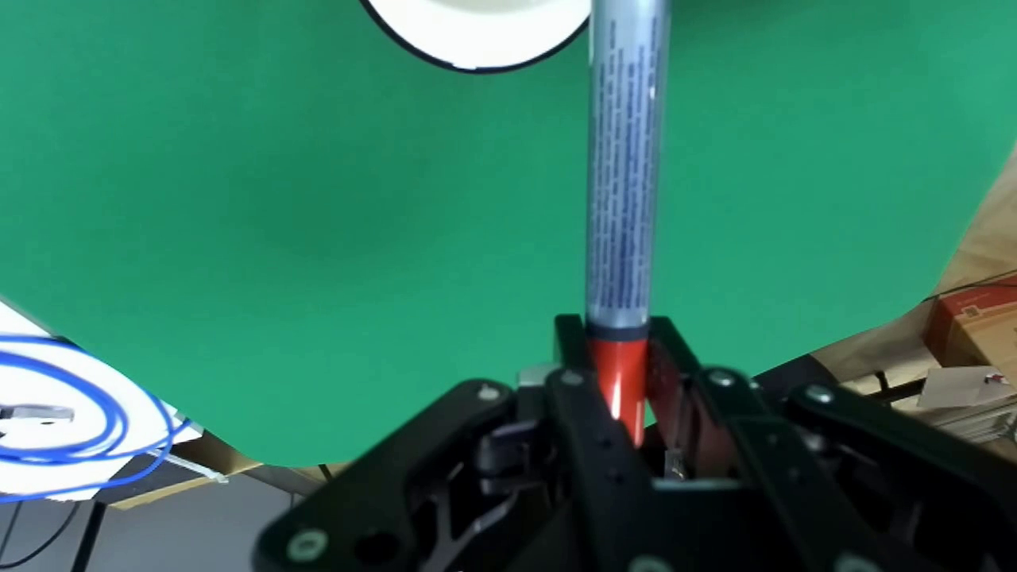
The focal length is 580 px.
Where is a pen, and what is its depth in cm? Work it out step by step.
Pixel: (624, 183)
Edge pixels: (588, 221), (653, 223)
Apparent size = √((653 − 588)² + (223 − 221)²) = 65 px
Real size ≈ 1.7 cm
Depth = focal length × real size ÷ apparent size = 580 × 1.7 ÷ 65 = 15.2 cm
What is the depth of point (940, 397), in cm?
205.5
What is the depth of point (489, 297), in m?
0.47
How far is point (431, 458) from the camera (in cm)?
10.0
